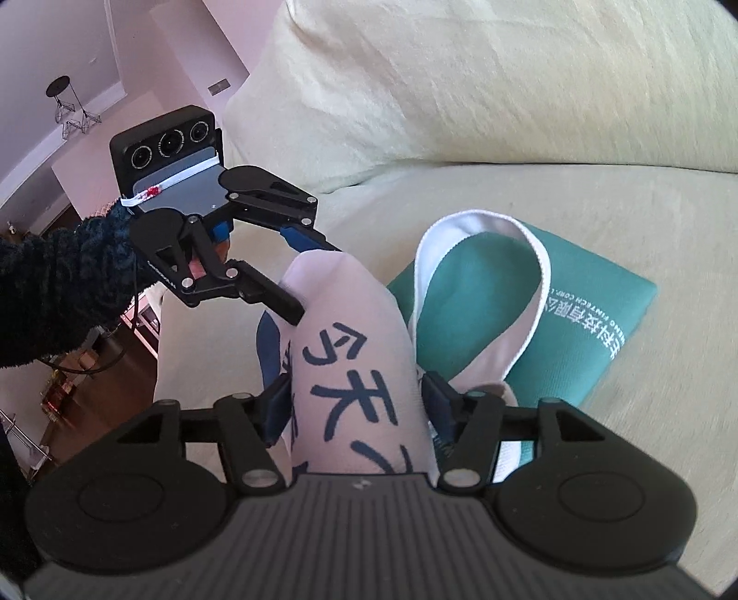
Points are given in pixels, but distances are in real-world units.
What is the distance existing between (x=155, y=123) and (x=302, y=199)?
0.429 feet

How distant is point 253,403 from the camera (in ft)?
0.312

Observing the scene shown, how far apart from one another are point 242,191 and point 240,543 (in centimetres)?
22.6

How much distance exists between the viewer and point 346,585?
3.5cm

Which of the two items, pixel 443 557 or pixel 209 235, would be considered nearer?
pixel 443 557

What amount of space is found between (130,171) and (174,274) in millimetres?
95

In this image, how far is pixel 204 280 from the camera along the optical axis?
17.4cm

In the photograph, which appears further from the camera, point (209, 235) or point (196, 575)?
point (209, 235)

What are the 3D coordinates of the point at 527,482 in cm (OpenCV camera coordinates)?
(2.9, 3.2, 5.3)

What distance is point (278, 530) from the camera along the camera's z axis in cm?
4.3

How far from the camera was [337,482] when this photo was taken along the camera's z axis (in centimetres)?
5.7

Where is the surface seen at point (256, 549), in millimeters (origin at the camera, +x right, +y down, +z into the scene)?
(-16, 35, 39)

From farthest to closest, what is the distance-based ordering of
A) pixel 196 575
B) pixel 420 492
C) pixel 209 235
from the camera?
pixel 209 235, pixel 420 492, pixel 196 575

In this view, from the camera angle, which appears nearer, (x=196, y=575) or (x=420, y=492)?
(x=196, y=575)

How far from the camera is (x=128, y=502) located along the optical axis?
4.3 cm

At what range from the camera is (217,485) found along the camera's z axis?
0.175 ft

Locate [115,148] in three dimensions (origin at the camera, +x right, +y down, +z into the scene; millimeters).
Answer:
(-175, -110, 172)

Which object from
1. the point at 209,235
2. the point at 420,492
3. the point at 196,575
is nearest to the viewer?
the point at 196,575

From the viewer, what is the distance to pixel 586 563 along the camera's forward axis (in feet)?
0.105

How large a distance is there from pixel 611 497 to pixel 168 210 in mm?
254

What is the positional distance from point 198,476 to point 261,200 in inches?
7.92

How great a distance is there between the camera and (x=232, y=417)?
0.081 m

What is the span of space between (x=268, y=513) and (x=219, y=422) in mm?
38
